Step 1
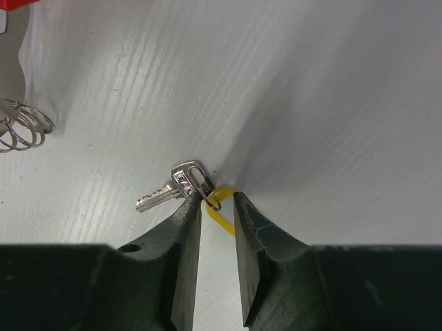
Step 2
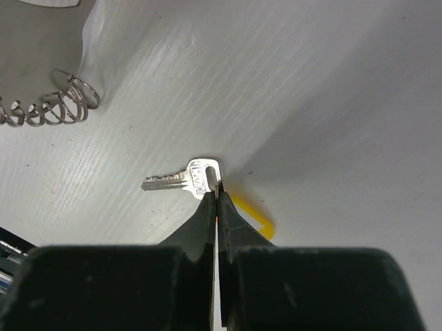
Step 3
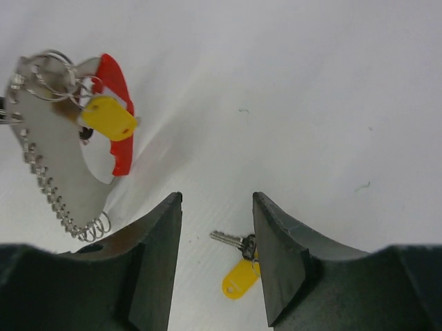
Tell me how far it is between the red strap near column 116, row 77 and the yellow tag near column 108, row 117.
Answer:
They're about 2.7 cm apart.
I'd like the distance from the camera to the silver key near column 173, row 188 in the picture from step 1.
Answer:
15.6 cm, roughly.
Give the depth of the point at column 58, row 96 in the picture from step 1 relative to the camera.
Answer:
The depth is 13.6 cm.
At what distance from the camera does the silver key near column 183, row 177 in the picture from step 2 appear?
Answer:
Roughly 15.8 cm from the viewpoint.
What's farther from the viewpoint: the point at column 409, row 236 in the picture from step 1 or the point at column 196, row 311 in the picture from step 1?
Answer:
It would be the point at column 196, row 311 in the picture from step 1.
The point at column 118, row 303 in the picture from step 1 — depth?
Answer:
Depth: 3.5 cm.
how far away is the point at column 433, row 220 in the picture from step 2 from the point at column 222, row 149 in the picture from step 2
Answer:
roughly 12.3 cm
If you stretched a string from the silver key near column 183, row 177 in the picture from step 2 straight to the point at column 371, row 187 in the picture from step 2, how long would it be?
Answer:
Roughly 10.3 cm in a straight line.
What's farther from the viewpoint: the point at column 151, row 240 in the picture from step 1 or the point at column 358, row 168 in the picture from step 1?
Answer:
Probably the point at column 358, row 168 in the picture from step 1.
